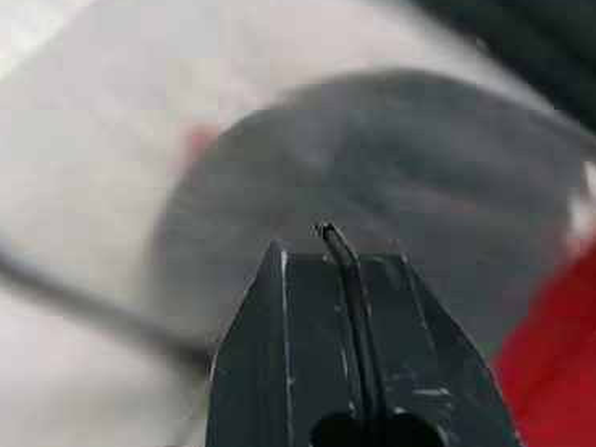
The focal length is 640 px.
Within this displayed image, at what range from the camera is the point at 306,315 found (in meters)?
0.071

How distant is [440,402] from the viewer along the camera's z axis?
64 millimetres

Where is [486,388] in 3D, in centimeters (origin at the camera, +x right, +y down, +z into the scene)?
(2.0, 1.8, 7.0)

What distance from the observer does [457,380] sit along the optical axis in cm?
6.8

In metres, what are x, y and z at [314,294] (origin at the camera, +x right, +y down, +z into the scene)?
(0.002, 0.008, 0.074)

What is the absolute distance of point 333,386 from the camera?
0.063 metres

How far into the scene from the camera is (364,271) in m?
0.080

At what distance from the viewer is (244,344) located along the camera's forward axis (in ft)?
0.243

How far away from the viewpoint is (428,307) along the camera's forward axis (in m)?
0.078

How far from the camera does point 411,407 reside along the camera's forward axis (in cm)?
6.2

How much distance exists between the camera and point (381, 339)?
2.71 inches
